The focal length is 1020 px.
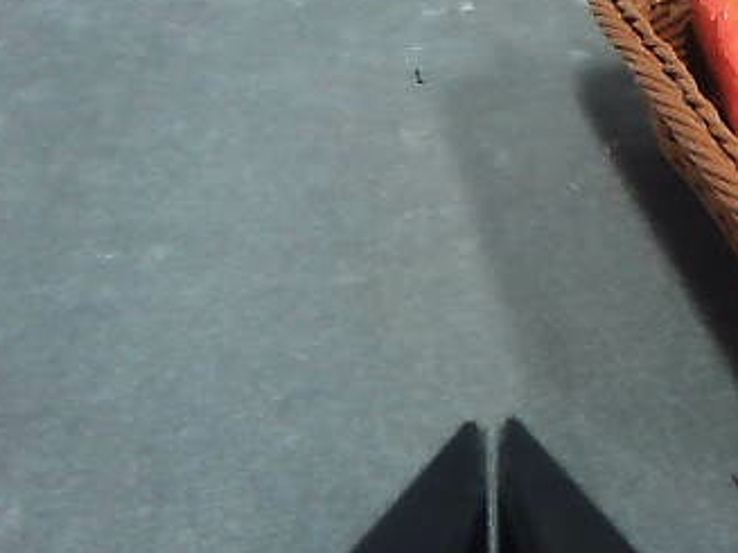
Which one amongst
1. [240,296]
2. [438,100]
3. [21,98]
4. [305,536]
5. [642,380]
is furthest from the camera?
[21,98]

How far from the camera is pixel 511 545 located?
0.348 ft

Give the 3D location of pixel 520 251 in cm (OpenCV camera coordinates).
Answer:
(5.2, -0.8, 35.4)

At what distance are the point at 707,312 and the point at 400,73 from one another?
21.2 centimetres

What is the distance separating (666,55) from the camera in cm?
32.1

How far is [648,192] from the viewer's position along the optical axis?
37.6 centimetres

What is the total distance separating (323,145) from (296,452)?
0.558 ft

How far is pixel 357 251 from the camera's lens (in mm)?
362

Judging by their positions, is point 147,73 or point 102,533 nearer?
point 102,533

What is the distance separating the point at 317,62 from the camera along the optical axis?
0.491m

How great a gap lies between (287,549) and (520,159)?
198 millimetres

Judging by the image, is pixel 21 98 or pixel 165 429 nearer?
pixel 165 429

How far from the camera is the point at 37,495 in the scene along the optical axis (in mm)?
286

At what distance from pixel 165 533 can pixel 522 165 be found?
7.86 inches

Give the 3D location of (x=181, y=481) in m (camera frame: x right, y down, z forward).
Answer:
(-0.049, 0.054, 0.284)

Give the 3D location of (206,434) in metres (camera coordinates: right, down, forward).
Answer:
(-0.044, 0.044, 0.297)

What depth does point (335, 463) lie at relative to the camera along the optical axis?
0.284 metres

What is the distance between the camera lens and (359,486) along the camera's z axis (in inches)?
10.87

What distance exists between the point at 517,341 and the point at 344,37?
0.247 metres

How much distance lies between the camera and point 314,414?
11.80 inches

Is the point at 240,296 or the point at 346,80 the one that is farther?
the point at 346,80

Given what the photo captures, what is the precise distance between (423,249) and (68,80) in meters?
0.223

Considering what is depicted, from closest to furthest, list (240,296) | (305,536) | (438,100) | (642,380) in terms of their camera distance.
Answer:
(305,536)
(642,380)
(240,296)
(438,100)
